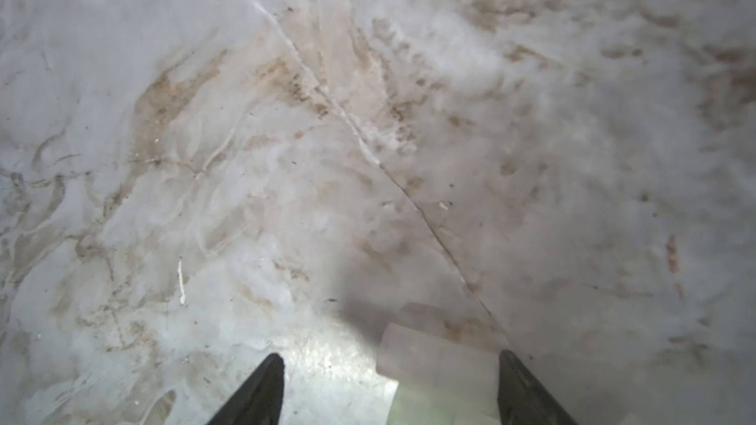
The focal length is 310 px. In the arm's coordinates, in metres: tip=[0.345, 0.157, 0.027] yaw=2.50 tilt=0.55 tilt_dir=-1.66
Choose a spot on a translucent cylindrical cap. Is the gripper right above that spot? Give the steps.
Translucent cylindrical cap: at (437, 364)
Going straight down, the gripper lands at: (403, 351)
Gap right in the image ≈ 0.012 m
Gap up in the image ≈ -0.002 m
Image right, in the arm's axes = (cos(yaw), sin(yaw)) = (cos(2.50), sin(2.50)) = (-0.801, 0.598)
Image up, in the arm's axes = (-sin(yaw), cos(yaw)) = (-0.598, -0.801)
Move = gap right × image right + gap up × image up = 0.012 × (-0.801, 0.598) + (-0.002) × (-0.598, -0.801) = (-0.008, 0.009) m
Target = tip + move = (0.345, 0.157) + (-0.008, 0.009) = (0.337, 0.166) m
Length of the move = √((-0.008)² + 0.009²) = 0.012 m
Lined up (within 0.02 m)? 0.012 < 0.02, so yes
